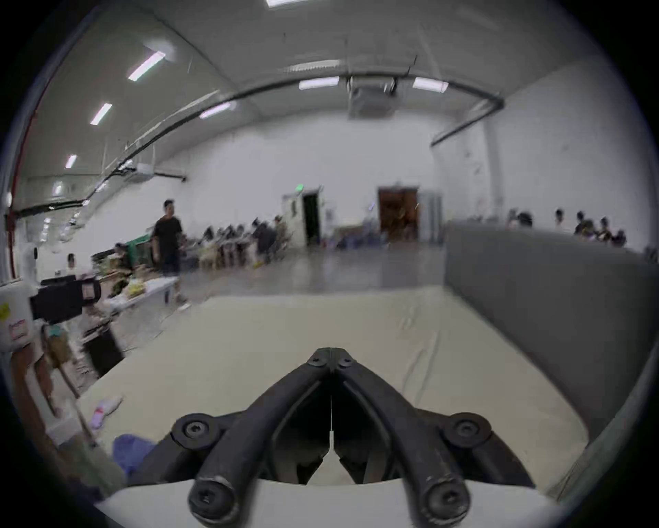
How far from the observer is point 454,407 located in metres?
0.42

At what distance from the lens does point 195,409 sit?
0.46m

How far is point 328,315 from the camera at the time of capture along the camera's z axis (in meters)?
1.19

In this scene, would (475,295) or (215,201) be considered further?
(215,201)

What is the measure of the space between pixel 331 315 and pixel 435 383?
746mm

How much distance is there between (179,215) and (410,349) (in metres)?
9.39

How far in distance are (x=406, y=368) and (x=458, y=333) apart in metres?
0.38

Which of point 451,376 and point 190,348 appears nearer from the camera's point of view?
point 451,376

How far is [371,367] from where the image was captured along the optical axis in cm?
70.3

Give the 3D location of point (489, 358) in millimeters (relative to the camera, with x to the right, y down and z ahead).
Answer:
(672, 395, 572)

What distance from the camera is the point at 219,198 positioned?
6533mm

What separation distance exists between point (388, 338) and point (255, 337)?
0.70 meters

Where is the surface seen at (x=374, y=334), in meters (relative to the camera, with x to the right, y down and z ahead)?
(0.227, 0.354, 0.934)

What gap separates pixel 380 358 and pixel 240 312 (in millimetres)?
1016

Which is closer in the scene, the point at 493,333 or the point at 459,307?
the point at 493,333

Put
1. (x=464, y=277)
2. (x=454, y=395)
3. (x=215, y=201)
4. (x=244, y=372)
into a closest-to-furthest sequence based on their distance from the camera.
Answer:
(x=454, y=395) < (x=244, y=372) < (x=464, y=277) < (x=215, y=201)

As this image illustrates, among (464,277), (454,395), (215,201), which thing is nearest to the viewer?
(454,395)

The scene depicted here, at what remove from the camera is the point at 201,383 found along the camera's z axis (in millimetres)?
596

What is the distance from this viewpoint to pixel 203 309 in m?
1.35

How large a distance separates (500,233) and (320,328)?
3.368 ft

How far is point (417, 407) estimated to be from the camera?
47.2 cm

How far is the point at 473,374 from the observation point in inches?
20.90

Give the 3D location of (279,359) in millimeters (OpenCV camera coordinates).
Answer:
(-223, 424, 788)
